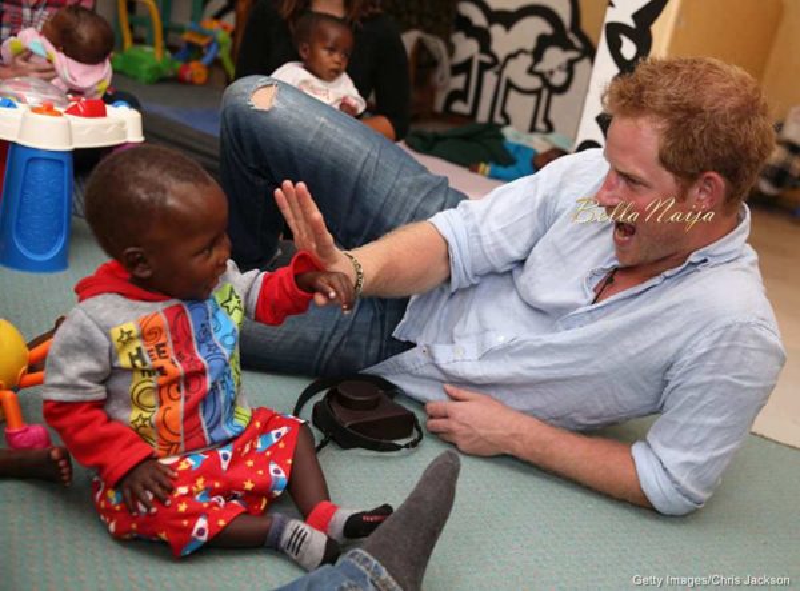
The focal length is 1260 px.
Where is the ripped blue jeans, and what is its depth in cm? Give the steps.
Position in the image: (346, 204)
Endpoints: (292, 87), (348, 370)
Size in the image = √((348 - 292)² + (370 - 87)²) = 288 px
True size ≈ 47.3 cm
Distance = focal length × true size / size in the image = 1260 × 47.3 / 288 = 206.9 cm
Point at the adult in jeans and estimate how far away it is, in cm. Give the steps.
Position in the image: (538, 278)
Endpoints: (234, 210), (778, 334)
Size in the image = √((778 - 234)² + (334 - 210)²) = 558 px
True size ≈ 82.7 cm
Distance = focal length × true size / size in the image = 1260 × 82.7 / 558 = 186.7 cm
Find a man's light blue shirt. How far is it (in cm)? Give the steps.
Position in the image: (606, 342)
Endpoints: (434, 222), (766, 398)
Size in the image = √((766 - 434)² + (398 - 222)²) = 376 px
True size ≈ 55.3 cm
Distance = focal length × true size / size in the image = 1260 × 55.3 / 376 = 185.3 cm
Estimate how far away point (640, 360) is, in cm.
178.9
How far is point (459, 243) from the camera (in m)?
1.94
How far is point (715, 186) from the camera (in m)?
1.73
